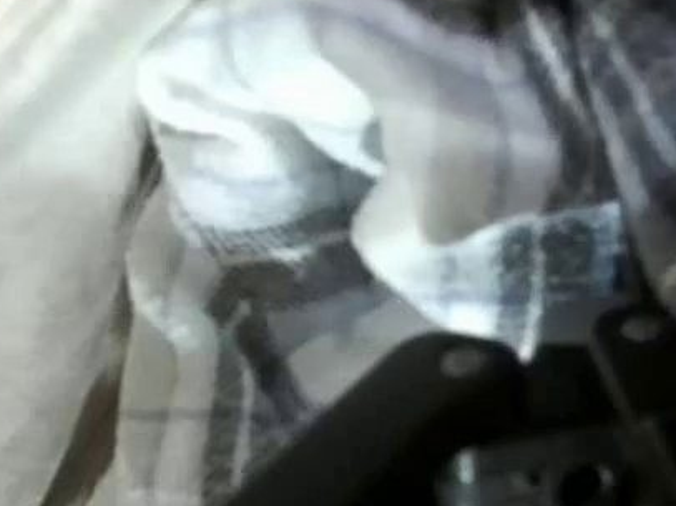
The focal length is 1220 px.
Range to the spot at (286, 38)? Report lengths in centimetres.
13.7 cm
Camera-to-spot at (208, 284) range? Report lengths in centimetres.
16.2 cm
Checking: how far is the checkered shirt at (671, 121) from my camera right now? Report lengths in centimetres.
12.6 cm
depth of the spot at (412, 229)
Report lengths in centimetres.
13.5 cm
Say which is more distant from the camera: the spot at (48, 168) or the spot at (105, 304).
the spot at (105, 304)
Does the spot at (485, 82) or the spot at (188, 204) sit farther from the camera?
the spot at (188, 204)
